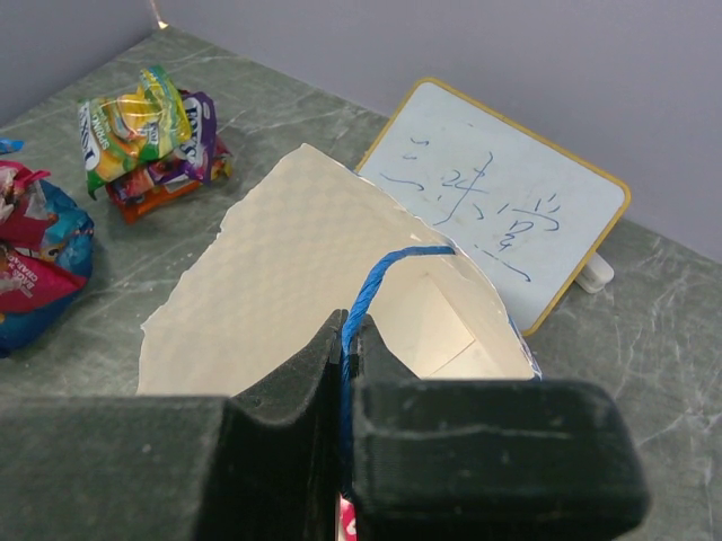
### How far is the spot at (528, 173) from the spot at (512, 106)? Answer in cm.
Around 14.6 centimetres

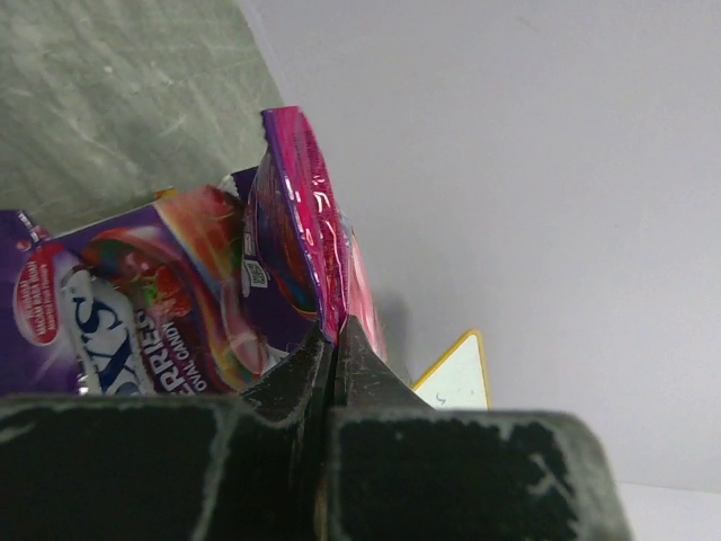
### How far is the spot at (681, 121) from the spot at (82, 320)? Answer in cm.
Around 42.8 centimetres

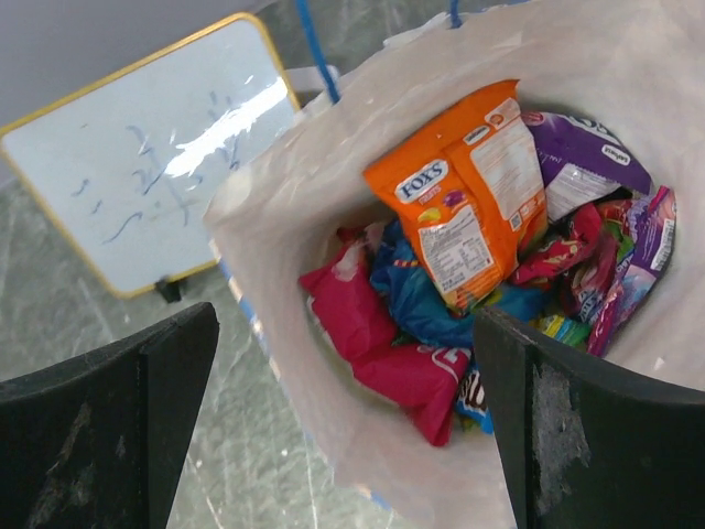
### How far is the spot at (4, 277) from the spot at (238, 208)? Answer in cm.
Around 53.8 centimetres

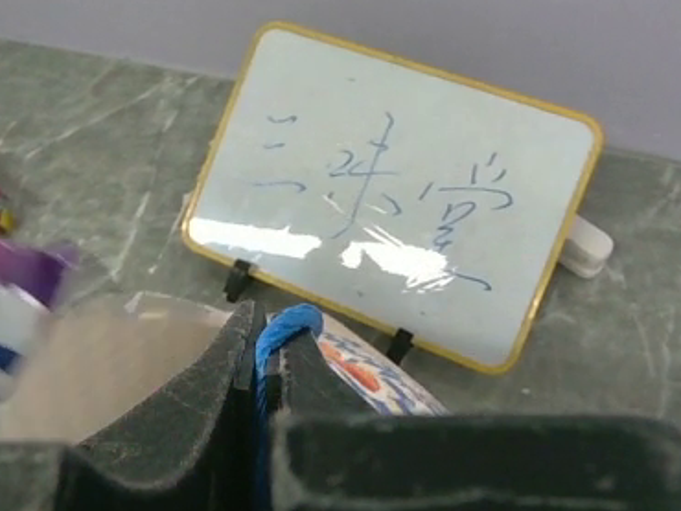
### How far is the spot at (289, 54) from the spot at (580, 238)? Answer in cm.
Around 28.9 centimetres

